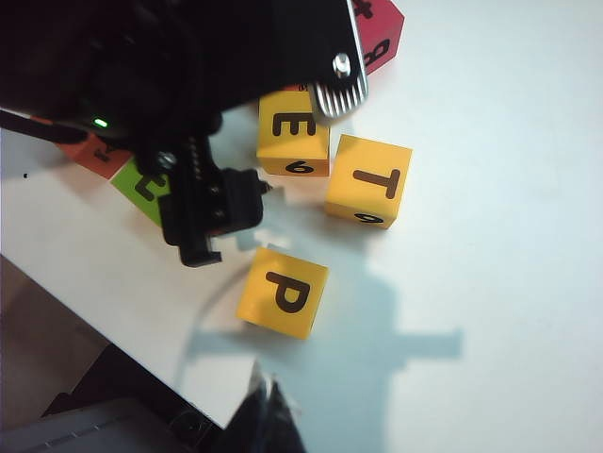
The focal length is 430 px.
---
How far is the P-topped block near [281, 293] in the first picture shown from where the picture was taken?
approximately 11.3 in
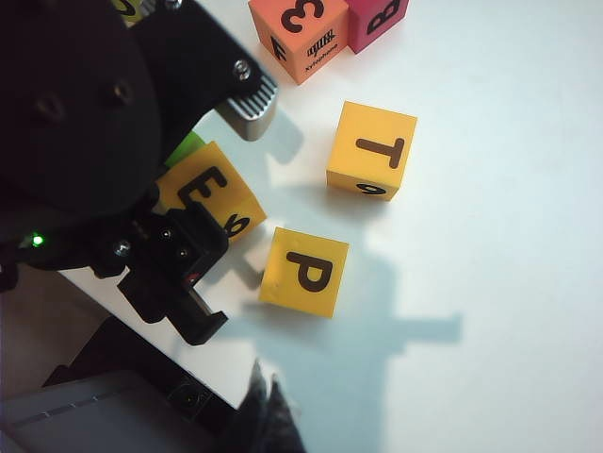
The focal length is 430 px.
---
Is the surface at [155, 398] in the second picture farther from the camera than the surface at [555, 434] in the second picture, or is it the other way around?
the surface at [155, 398] in the second picture
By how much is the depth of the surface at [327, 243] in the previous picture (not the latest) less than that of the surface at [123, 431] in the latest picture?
13.7 in
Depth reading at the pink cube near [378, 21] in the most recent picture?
approximately 12.7 in
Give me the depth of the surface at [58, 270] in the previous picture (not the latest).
approximately 13.8 in
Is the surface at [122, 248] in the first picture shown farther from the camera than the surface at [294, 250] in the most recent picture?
yes
